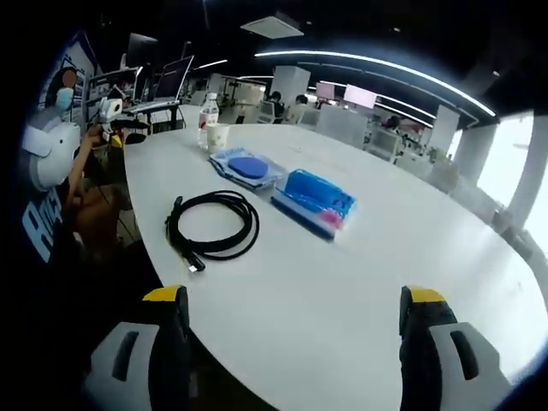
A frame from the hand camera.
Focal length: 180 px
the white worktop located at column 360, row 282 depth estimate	0.21 m.
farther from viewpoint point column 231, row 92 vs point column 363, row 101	Point column 231, row 92.
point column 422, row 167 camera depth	2.22 m.
